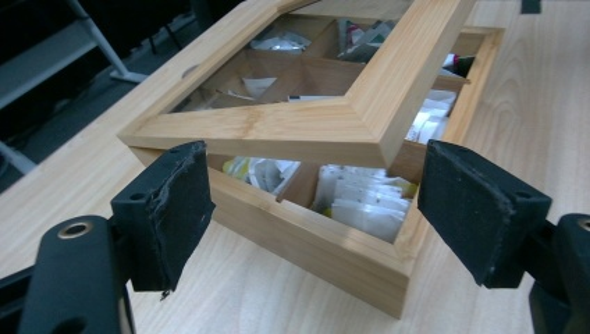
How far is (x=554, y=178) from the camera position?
0.233 m

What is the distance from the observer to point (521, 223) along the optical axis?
0.069 metres

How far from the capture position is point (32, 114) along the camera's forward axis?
68.99 inches

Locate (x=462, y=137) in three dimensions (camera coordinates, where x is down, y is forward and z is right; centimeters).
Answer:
(-1.8, 18.3, 10.2)

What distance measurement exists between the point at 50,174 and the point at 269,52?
1.014ft

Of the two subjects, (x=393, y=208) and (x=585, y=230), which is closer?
(x=585, y=230)

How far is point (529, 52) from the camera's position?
13.16 inches

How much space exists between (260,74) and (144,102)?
216 mm

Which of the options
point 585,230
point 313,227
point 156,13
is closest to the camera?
point 585,230

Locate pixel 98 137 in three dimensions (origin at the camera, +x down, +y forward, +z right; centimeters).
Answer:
(-4.0, 39.9, -26.2)

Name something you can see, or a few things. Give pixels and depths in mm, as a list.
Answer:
- lid (362,105): 134 mm

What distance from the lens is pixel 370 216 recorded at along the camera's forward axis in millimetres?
168

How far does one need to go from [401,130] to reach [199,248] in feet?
0.654

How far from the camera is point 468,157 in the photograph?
88mm

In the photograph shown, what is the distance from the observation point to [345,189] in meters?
0.184

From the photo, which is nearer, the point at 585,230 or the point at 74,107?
the point at 585,230

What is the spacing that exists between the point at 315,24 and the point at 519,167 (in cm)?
23.8

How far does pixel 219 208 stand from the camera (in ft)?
0.756
